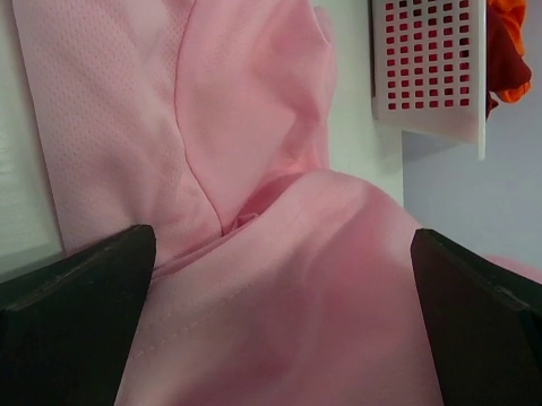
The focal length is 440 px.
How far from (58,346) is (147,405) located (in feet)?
0.171

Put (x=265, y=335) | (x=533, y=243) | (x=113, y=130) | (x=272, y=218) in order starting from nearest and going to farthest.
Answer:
(x=113, y=130)
(x=265, y=335)
(x=272, y=218)
(x=533, y=243)

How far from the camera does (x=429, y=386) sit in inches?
4.85

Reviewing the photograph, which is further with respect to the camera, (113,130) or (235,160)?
(235,160)

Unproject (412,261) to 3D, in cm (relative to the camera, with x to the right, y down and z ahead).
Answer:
(4.7, 2.0, 14.5)

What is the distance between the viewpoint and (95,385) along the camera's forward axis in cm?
11.4

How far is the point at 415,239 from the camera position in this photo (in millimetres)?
141

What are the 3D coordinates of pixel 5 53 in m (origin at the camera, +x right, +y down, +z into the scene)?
(-0.068, -0.038, 0.115)

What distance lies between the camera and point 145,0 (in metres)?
0.133

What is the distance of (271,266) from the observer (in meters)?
0.167

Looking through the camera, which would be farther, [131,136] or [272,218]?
[272,218]

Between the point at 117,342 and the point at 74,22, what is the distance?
8.7cm

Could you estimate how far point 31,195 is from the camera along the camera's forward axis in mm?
123

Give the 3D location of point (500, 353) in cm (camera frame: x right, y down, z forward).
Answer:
(4.4, 2.9, 8.2)

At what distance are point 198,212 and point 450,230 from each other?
1.807 feet

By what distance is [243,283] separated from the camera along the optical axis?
6.34 inches

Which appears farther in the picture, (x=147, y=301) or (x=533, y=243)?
(x=533, y=243)

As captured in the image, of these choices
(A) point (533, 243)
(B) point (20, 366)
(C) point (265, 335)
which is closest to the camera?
(B) point (20, 366)

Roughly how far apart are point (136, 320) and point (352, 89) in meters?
0.296

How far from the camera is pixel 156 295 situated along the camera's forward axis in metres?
0.149

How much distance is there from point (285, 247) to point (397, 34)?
0.306 m

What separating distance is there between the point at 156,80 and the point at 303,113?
0.084 metres

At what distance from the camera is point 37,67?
0.381 ft
